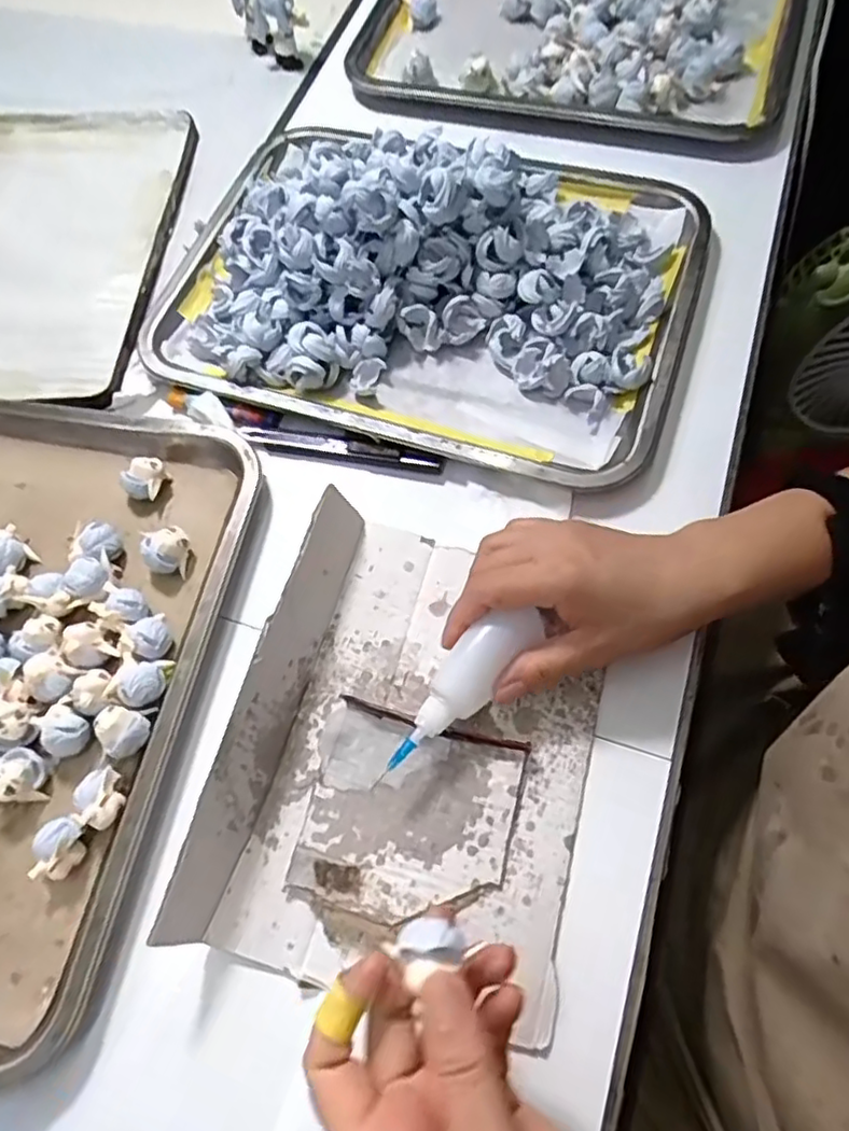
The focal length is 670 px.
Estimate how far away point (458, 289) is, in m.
0.404
